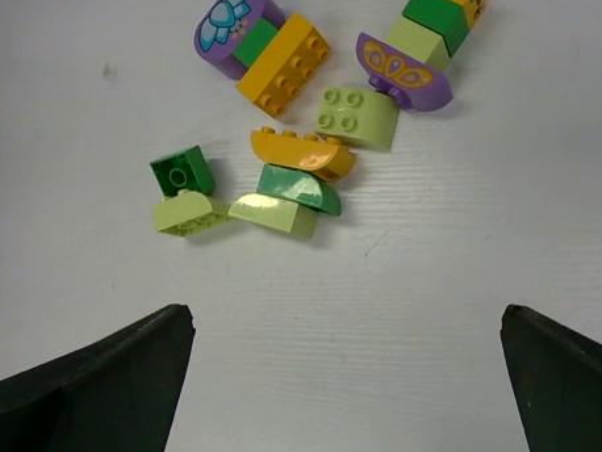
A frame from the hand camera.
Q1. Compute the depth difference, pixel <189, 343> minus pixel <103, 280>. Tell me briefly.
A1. Around -25.8 centimetres, I think.

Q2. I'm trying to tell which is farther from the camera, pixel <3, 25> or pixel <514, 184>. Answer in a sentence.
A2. Pixel <3, 25> is farther.

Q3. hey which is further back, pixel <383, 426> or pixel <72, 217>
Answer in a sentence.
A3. Pixel <72, 217> is farther.

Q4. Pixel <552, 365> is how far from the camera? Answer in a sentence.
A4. It's roughly 10.7 centimetres from the lens.

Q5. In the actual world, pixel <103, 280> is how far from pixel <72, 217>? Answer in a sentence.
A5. I get 6.3 centimetres.

